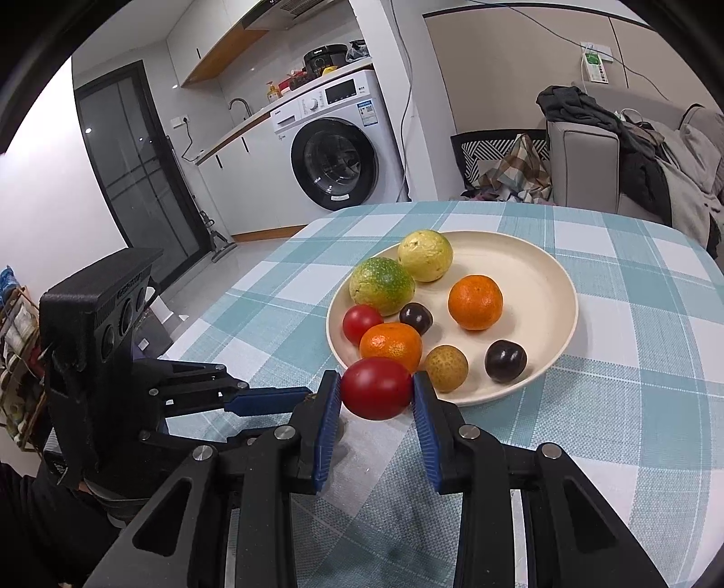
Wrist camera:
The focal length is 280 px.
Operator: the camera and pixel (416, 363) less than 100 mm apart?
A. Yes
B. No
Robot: B.
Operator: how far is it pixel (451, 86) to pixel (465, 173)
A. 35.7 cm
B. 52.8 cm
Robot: B.
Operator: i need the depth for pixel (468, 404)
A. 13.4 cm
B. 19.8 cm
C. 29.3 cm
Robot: A.
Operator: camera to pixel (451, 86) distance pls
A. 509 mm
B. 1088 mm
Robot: B.
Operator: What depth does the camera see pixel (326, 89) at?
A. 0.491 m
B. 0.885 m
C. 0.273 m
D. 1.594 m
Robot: B.
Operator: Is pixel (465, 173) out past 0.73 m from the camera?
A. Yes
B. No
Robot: A.
